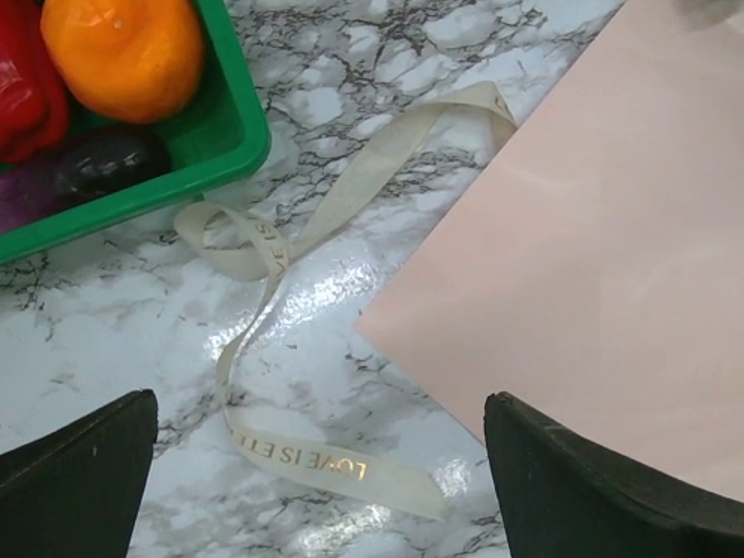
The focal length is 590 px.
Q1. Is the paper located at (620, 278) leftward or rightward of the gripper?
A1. I'm going with right.

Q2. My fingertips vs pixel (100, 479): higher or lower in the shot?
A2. The fingertips are higher in the shot.

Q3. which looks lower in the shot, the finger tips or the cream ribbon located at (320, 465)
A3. In the shot, the cream ribbon located at (320, 465) appears lower than the finger tips.

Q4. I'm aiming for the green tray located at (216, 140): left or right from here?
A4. For the green tray located at (216, 140), it's left.

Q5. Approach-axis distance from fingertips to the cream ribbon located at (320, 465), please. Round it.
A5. The cream ribbon located at (320, 465) is 0.08 meters ahead.

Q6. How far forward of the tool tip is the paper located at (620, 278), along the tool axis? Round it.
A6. Around 0.15 meters forward.

